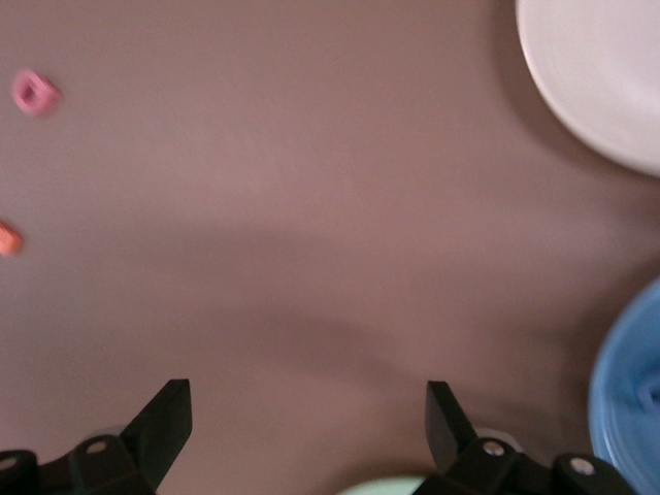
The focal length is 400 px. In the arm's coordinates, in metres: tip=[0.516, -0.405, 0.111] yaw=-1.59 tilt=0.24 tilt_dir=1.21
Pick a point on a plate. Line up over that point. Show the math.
Plate: pixel (592, 51)
Where the gripper would land: (357, 339)
Gap right in the image ≈ 0.144 m
Gap up in the image ≈ 0.175 m
Image right, in the arm's axes = (cos(yaw), sin(yaw)) = (cos(-1.59), sin(-1.59)) = (-0.019, -1.000)
Image up, in the arm's axes = (-sin(yaw), cos(yaw)) = (1.000, -0.019)
Move = gap right × image right + gap up × image up = 0.144 × (-0.019, -1.000) + 0.175 × (1.000, -0.019) = (0.172, -0.147) m
Target = tip + move = (0.516, -0.405) + (0.172, -0.147) = (0.688, -0.552) m
Distance to move = √(0.172² + (-0.147)²) = 0.226 m
Lined up to begin with (within 0.02 m)? 0.226 ≥ 0.02, so no
